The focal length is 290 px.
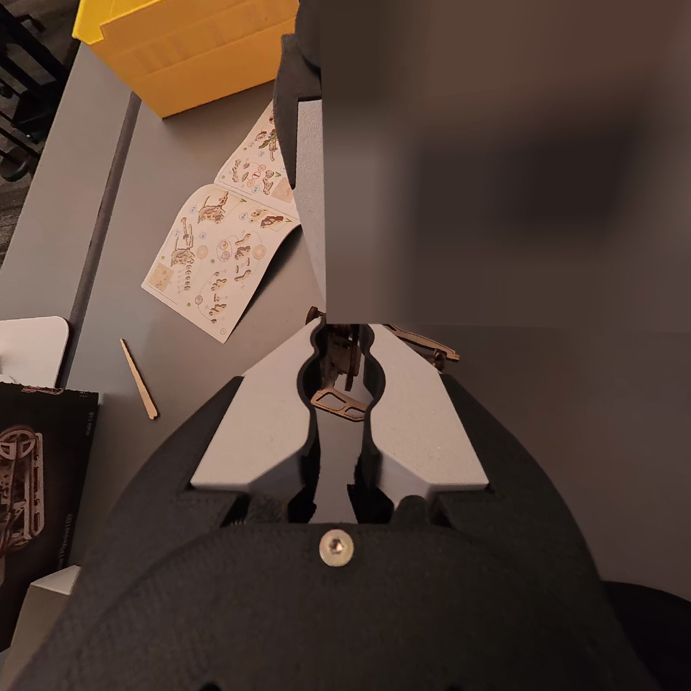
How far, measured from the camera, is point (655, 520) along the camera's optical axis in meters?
0.183

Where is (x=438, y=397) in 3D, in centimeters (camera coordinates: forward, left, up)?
(8.6, -2.8, -1.6)

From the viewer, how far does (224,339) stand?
0.292 m

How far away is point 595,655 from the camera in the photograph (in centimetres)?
4.1

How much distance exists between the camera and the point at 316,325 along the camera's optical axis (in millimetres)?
124

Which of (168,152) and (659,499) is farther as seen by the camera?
(168,152)

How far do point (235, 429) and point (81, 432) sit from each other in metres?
0.319

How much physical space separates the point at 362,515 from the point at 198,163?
43.5cm

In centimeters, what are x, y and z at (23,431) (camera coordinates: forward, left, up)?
(24.4, 26.8, -7.3)

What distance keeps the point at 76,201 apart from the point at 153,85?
0.188 metres

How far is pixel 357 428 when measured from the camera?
24.1 cm

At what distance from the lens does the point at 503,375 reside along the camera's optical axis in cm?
22.5

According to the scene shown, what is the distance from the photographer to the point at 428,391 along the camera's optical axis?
8.8 cm

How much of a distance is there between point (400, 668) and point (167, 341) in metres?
0.337

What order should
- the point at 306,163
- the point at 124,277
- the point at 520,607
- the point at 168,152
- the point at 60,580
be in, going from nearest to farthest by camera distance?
the point at 520,607
the point at 306,163
the point at 60,580
the point at 124,277
the point at 168,152

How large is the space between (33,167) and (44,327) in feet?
7.370

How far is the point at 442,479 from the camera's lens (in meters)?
0.065

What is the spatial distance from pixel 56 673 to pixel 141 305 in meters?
0.359

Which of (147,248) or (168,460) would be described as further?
(147,248)

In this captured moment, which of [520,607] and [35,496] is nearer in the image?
[520,607]

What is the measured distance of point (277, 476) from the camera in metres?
0.067

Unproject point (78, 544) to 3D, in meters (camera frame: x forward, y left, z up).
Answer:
(0.272, 0.249, -0.186)

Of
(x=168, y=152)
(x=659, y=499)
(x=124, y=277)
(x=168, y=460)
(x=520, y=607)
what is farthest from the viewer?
(x=168, y=152)
